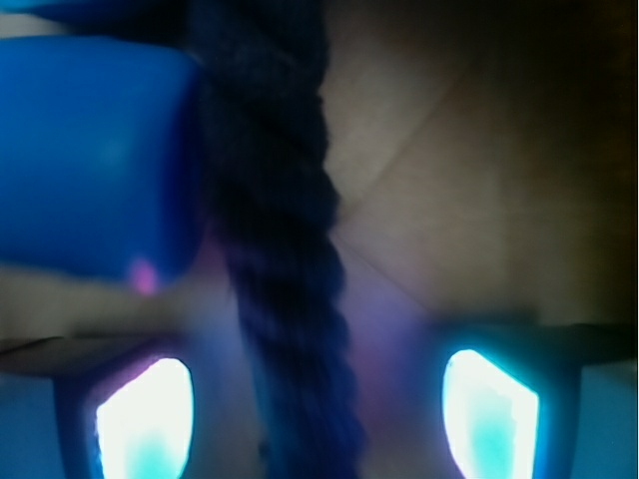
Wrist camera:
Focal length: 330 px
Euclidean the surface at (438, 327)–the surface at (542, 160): 4.7 centimetres.
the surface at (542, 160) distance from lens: 7.4 centimetres.
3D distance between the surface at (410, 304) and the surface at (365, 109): 4.7 centimetres.
